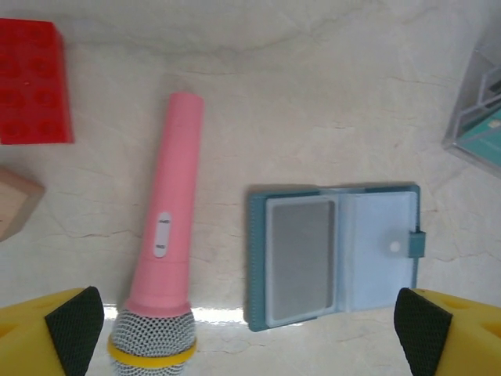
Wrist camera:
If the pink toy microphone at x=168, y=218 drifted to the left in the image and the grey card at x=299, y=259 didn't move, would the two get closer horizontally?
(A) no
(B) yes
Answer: (A) no
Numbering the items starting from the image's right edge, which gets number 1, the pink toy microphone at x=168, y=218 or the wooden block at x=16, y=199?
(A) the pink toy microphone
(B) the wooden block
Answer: (A) the pink toy microphone
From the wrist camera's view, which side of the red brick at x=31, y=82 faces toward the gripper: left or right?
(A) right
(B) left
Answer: (A) right
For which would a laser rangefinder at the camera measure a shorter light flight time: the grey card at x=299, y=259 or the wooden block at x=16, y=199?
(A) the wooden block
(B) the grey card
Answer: (A) the wooden block
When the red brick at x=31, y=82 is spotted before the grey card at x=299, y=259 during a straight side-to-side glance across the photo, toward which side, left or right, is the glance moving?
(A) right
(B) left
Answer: (A) right
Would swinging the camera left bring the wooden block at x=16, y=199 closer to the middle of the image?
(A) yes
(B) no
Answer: (A) yes
